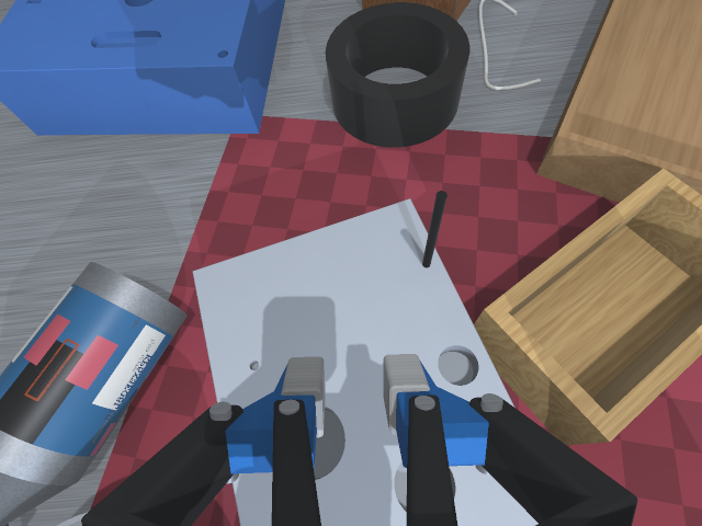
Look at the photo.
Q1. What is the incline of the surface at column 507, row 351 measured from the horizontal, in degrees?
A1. 90

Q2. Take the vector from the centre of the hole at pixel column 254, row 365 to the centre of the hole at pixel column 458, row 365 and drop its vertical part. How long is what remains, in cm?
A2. 11

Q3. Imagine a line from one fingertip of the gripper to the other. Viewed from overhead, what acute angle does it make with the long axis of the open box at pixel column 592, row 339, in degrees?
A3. 34

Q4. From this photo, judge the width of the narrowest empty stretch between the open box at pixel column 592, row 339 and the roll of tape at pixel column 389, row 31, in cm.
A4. 13

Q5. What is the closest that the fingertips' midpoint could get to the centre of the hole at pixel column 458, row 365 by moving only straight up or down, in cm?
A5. 5

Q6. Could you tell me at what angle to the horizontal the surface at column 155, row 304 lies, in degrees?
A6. 57

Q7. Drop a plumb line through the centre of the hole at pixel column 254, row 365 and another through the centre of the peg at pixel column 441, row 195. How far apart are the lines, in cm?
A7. 11

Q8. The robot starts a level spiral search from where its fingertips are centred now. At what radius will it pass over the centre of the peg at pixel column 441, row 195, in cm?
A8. 9

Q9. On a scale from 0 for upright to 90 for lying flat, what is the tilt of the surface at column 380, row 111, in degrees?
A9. 0

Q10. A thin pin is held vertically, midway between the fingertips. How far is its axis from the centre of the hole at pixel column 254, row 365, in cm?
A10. 6

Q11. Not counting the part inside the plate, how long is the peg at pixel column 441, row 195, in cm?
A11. 7

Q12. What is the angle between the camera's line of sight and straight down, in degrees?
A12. 26

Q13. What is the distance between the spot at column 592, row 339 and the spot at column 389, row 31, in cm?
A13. 28

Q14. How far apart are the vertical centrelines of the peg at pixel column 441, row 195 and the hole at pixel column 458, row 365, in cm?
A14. 6

